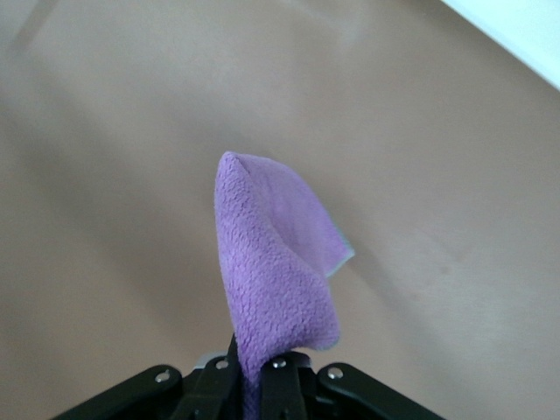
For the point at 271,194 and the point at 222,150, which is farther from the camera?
the point at 222,150

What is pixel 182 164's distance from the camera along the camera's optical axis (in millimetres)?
481

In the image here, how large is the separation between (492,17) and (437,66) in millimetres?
78

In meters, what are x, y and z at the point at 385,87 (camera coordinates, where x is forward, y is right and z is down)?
(0.419, 0.128, -0.154)

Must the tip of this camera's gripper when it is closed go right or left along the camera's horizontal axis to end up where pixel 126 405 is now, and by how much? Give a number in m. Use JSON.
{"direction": "left", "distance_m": 0.033}

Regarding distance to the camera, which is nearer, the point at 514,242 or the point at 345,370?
the point at 345,370

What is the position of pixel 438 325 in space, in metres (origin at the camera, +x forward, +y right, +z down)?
(0.395, 0.184, 0.134)

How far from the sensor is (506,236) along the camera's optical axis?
1.250 feet

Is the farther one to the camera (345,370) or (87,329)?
(87,329)

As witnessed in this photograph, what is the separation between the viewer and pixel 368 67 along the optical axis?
0.425 m

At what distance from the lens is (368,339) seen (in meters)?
0.413

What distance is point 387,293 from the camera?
0.410 m

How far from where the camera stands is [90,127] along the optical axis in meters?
0.519

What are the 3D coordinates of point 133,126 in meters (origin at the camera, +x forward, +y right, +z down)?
(0.501, -0.221, -0.126)

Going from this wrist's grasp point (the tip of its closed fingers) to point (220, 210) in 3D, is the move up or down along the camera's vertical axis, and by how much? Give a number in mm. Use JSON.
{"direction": "up", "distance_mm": 60}

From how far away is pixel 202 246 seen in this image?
47.0 cm

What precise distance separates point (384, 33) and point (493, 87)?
0.145 m

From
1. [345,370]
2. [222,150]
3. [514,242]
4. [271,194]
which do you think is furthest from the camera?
[222,150]

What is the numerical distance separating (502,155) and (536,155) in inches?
1.32

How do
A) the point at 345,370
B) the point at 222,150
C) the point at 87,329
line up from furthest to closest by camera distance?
the point at 87,329
the point at 222,150
the point at 345,370

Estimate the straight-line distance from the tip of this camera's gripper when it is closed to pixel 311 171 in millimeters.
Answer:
300

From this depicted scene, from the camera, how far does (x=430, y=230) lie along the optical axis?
401mm

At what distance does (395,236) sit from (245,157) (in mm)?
298

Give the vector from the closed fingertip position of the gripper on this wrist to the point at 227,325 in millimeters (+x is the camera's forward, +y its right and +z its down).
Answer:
(294, -64, 95)

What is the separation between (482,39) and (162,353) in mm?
578

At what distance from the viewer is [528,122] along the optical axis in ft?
1.239

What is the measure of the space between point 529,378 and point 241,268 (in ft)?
1.321
